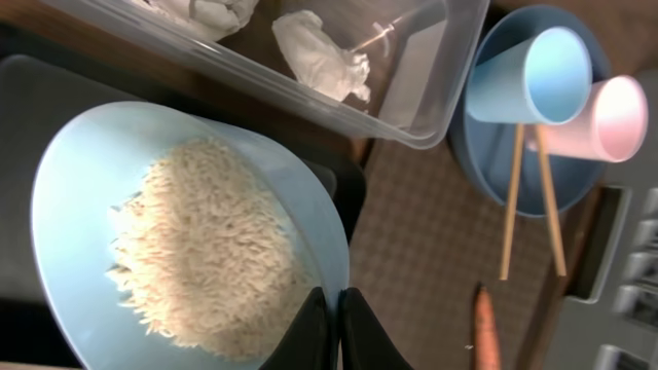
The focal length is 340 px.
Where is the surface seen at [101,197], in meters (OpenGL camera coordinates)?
(-0.085, -0.004, -0.123)

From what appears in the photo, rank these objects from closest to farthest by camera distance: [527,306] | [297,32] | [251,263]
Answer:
[251,263] < [297,32] < [527,306]

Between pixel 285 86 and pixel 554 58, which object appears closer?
pixel 285 86

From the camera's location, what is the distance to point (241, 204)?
0.115m

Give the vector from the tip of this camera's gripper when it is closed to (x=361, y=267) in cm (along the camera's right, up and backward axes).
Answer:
(2.9, -4.3, -22.0)

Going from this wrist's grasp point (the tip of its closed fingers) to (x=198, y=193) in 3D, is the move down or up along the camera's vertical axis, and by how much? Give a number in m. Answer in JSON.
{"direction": "up", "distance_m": 0.031}

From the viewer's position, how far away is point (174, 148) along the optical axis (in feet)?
0.392

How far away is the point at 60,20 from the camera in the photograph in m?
0.223

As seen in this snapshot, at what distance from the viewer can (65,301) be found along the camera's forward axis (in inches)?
4.68

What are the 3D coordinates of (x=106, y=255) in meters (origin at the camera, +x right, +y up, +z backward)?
(-0.088, -0.027, -0.129)

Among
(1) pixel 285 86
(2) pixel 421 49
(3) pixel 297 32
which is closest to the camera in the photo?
(1) pixel 285 86

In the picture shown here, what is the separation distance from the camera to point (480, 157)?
353 mm

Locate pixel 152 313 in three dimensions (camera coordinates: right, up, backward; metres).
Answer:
(-0.069, -0.050, -0.128)

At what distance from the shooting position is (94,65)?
0.755 feet

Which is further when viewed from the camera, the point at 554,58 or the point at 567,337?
the point at 567,337

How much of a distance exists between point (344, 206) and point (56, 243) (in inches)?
8.24

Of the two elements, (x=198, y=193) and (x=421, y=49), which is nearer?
(x=198, y=193)

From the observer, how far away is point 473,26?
22.9 cm

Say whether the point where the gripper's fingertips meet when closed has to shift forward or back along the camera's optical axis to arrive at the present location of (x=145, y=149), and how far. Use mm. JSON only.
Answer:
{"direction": "forward", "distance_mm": 21}

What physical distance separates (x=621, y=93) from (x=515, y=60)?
0.124 metres

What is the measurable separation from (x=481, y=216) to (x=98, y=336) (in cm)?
35.0

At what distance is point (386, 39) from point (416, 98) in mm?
86

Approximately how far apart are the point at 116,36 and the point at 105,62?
0.020 metres

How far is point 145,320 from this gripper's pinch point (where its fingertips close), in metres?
0.081

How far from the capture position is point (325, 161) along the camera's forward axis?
0.971 ft

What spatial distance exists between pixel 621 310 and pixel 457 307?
0.188 metres

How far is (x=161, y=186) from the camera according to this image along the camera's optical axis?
123 mm
